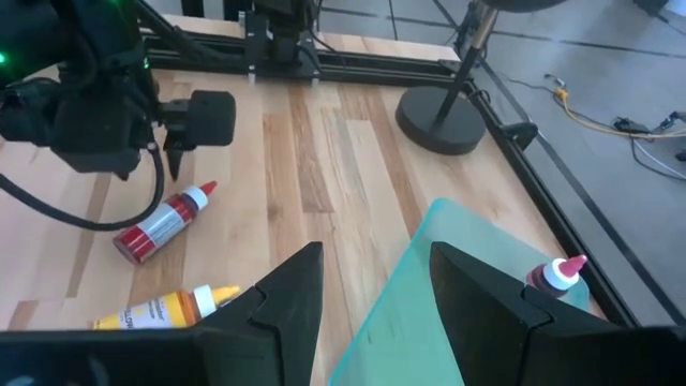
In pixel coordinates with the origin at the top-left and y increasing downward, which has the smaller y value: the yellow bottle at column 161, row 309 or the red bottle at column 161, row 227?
the red bottle

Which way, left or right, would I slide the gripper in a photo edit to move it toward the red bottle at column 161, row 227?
left

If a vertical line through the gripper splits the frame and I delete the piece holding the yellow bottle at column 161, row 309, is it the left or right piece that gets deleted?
left

